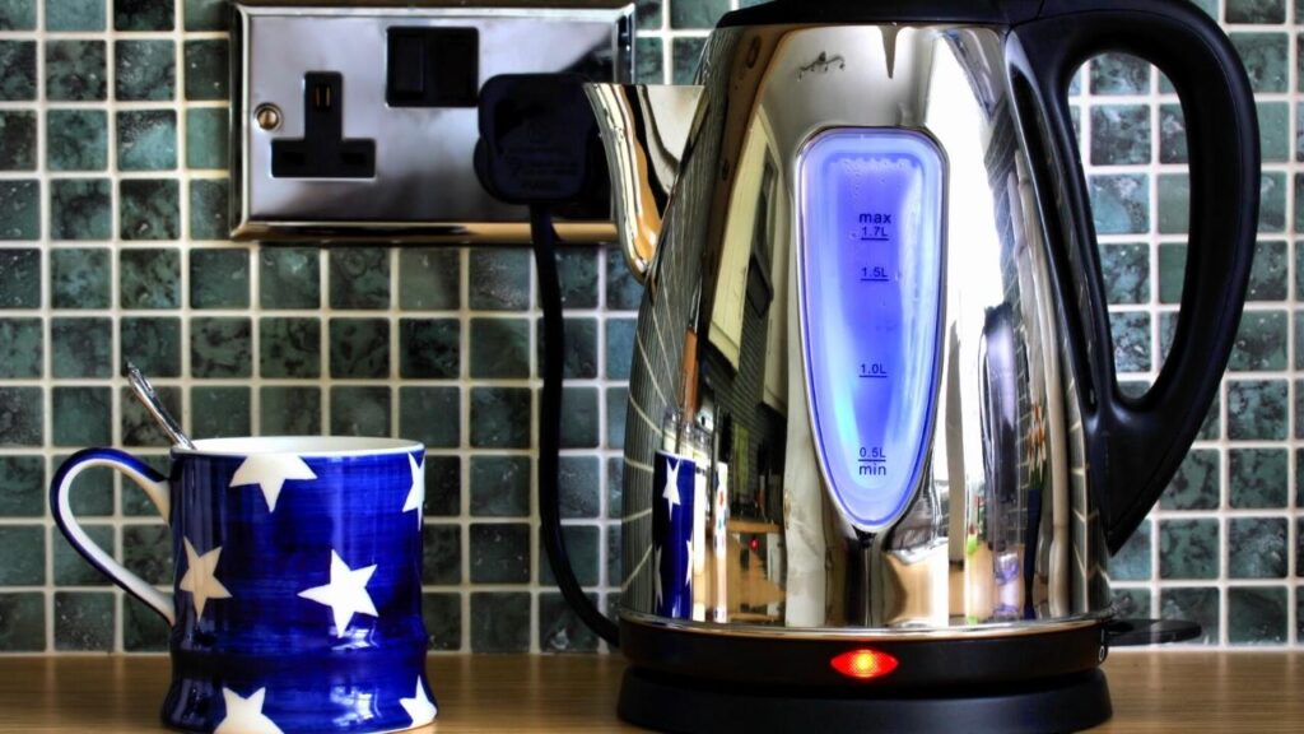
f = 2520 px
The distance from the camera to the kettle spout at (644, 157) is 86.6 cm.
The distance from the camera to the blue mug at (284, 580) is 82.7 cm.
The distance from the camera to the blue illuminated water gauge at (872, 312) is 81.2 cm.
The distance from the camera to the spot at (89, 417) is 99.9 cm.
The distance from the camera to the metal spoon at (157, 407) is 88.9 cm.
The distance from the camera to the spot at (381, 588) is 84.1 cm.
